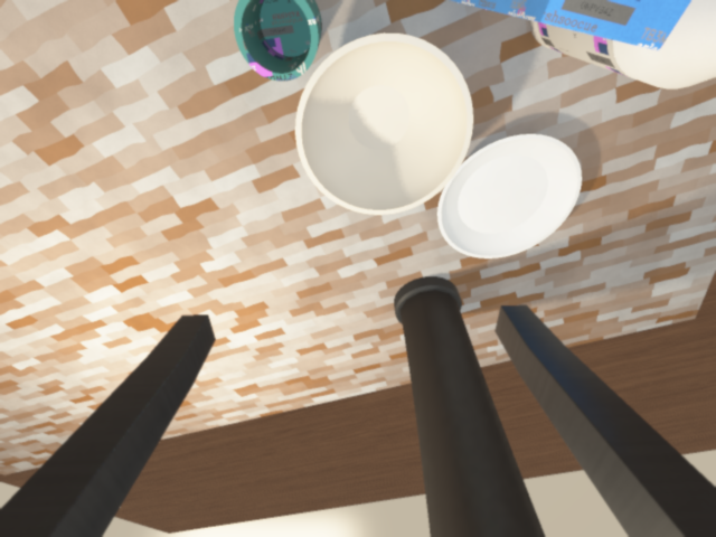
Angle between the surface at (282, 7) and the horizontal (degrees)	0
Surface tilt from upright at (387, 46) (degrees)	26
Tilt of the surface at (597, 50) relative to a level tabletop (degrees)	90
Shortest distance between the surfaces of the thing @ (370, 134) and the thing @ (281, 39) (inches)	0.2
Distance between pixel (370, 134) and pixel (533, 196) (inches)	7.4
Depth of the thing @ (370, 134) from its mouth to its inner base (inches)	2.0
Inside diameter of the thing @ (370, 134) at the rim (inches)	5.2
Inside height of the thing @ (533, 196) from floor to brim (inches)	0.6
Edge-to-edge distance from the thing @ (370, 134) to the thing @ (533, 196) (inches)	1.2
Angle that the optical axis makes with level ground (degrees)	49
